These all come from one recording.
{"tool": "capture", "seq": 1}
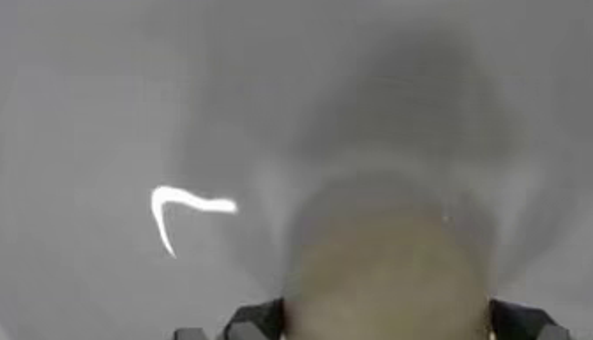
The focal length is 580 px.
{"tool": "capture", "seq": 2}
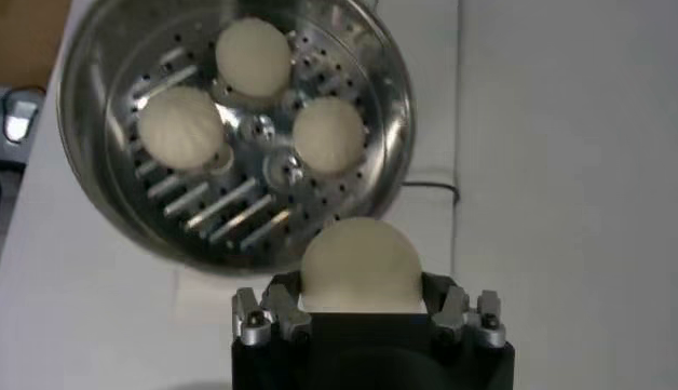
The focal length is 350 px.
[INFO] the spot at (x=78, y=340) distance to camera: 429 mm
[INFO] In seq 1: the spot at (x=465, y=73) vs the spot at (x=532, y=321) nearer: the spot at (x=532, y=321)
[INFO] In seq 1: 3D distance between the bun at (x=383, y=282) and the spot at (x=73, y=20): 152 mm
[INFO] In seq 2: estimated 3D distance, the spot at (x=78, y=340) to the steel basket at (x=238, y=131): 328 mm
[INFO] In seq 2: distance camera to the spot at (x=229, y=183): 358 mm
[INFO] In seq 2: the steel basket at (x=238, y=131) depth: 368 mm
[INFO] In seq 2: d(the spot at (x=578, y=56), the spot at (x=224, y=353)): 553 mm
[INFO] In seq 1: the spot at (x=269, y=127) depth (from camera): 231 mm
